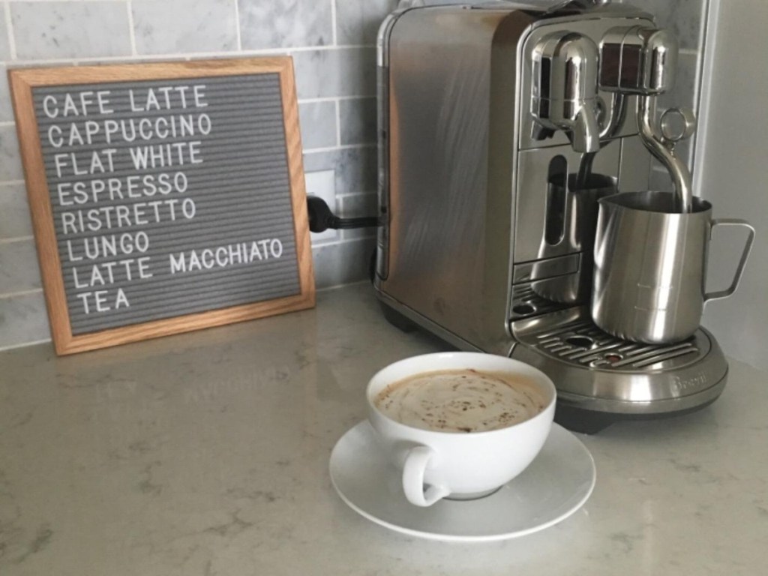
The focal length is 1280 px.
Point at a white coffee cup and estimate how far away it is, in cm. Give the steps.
Location: (458, 450)
Edge pixels: (380, 442), (550, 424)
Apparent size = √((550 − 380)² + (442 − 424)²) = 171 px
Real size ≈ 10.2 cm
Depth = focal length × real size / apparent size = 1280 × 10.2 / 171 = 76.4 cm
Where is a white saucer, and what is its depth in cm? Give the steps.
Location: (473, 517)
Edge pixels: (334, 487), (588, 493)
Apparent size = √((588 − 334)² + (493 − 487)²) = 254 px
Real size ≈ 15.7 cm
Depth = focal length × real size / apparent size = 1280 × 15.7 / 254 = 79.1 cm
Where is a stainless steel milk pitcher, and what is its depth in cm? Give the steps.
Location: (654, 265)
Edge pixels: (636, 341), (673, 195)
Apparent size = √((673 − 636)² + (341 − 195)²) = 151 px
Real size ≈ 10.4 cm
Depth = focal length × real size / apparent size = 1280 × 10.4 / 151 = 88.2 cm
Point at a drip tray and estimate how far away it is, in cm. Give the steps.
Location: (603, 346)
Edge pixels: (514, 331), (704, 356)
Apparent size = √((704 − 514)² + (356 − 331)²) = 192 px
Real size ≈ 13.5 cm
Depth = focal length × real size / apparent size = 1280 × 13.5 / 192 = 90.0 cm
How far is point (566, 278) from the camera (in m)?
0.95
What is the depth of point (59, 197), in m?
1.02
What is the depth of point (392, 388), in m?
0.82
